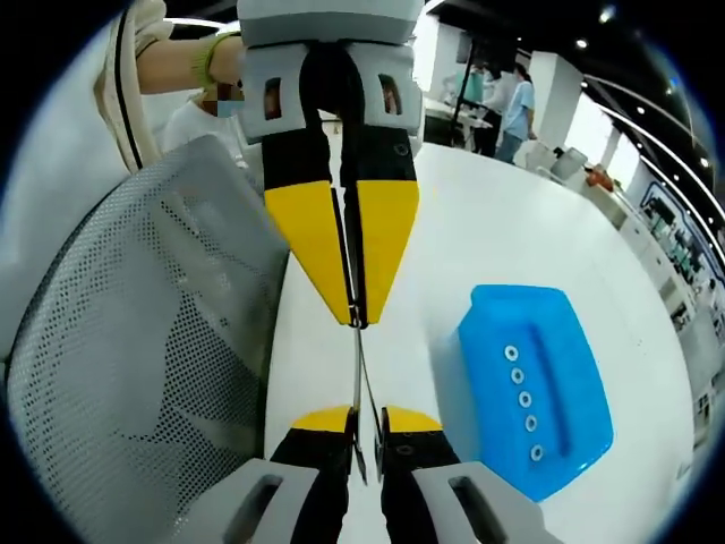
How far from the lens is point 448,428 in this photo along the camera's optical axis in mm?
150

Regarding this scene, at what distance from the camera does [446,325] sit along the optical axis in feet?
0.688

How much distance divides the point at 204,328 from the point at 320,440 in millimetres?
130

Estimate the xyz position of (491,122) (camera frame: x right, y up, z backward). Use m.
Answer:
(1.152, 1.525, -1.582)

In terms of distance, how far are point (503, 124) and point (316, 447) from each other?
94.67 inches

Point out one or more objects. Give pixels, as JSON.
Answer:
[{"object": "tweezers", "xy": [360, 374]}]

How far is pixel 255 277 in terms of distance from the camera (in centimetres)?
20.5

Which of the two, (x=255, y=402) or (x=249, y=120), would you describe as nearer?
(x=249, y=120)

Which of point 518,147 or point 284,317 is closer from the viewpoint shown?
point 284,317

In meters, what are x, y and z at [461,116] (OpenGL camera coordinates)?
(0.787, 1.417, -1.471)

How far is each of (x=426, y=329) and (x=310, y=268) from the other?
0.524ft

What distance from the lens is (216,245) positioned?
0.166 m

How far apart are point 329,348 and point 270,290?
87mm

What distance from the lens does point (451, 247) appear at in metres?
0.282

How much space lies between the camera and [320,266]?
0.068 metres

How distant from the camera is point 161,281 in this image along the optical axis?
0.116m

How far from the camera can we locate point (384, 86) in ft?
0.230

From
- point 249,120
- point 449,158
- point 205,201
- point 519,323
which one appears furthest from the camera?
point 449,158
